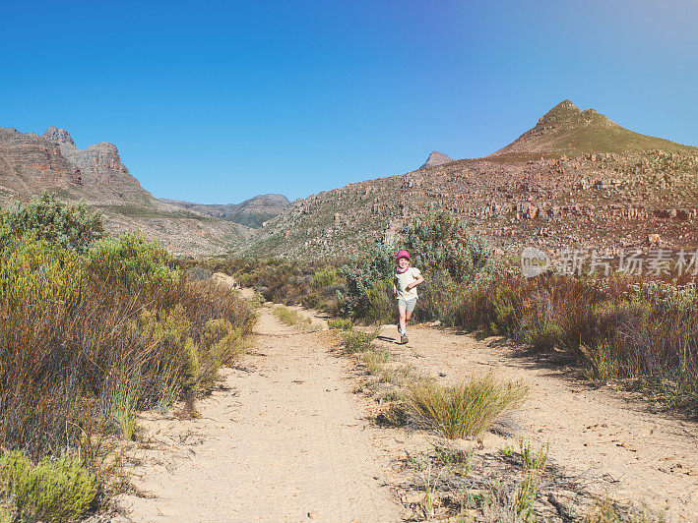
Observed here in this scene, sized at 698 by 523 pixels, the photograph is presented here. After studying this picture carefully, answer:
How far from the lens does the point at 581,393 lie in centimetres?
470

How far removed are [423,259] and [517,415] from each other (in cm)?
885

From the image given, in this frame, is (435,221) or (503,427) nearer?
(503,427)

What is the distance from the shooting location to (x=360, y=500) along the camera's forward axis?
264cm

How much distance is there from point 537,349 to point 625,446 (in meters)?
3.71

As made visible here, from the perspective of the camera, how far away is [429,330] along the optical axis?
9988 mm

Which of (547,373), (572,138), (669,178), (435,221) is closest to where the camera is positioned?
(547,373)

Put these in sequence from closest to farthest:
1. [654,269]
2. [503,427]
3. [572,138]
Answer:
1. [503,427]
2. [654,269]
3. [572,138]

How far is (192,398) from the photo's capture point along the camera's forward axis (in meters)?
4.42

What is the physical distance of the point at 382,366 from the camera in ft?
20.0

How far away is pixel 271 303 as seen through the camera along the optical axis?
21992 millimetres

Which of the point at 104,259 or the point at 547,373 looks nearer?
the point at 547,373

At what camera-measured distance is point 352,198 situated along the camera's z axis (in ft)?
209

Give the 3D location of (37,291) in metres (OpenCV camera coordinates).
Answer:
(-2.80, 0.27, 3.45)

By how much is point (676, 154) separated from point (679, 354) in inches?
2800

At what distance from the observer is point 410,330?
10.1m

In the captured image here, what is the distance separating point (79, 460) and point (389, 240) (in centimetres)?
1357

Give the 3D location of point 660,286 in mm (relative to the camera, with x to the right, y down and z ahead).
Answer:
(4838, 391, 6047)

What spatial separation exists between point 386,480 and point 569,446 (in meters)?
1.61

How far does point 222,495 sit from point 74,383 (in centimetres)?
174

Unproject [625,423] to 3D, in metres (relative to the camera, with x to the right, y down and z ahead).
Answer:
(2.65, 1.55, 3.72)

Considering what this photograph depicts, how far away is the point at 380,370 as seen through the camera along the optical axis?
19.3 ft

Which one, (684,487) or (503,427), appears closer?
(684,487)
